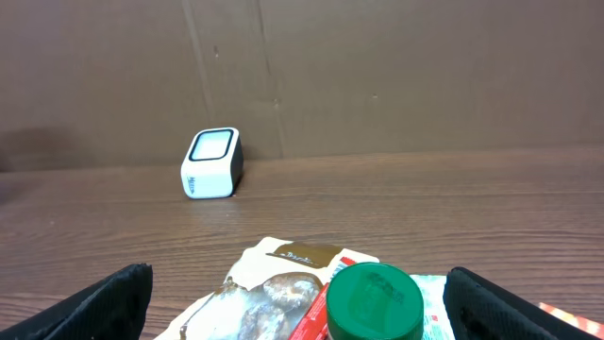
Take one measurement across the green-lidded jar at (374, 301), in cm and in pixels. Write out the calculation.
Actual span ~ 6.3 cm
Endpoints: (327, 301), (423, 301)
Span in the image = 423 - 327 = 96 px
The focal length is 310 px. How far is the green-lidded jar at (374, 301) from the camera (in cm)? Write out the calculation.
Depth = focal length * actual span / span in the image = 310 * 6.3 / 96 = 20.3 cm
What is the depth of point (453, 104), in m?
0.555
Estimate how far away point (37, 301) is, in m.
0.359
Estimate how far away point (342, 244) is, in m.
0.385
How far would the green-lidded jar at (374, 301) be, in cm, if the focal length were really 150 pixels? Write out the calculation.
Depth = focal length * actual span / span in the image = 150 * 6.3 / 96 = 9.8 cm
